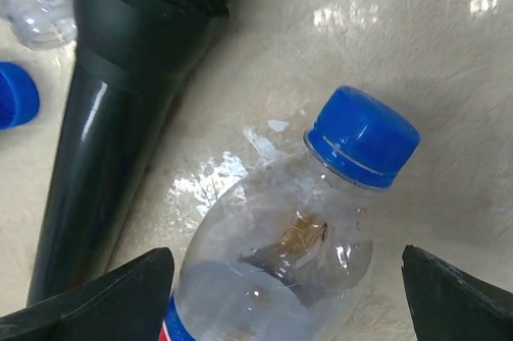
(1) If the robot finishes with the small blue cap at (1, 95) and moves on to the bottle at (275, 266), is its sideways motion in the image to the left or right?
Solution: Right.
(2) Trimming one side off the image so that the small blue cap at (1, 95) stays in, which side goes, the left or right?
Solution: Right.
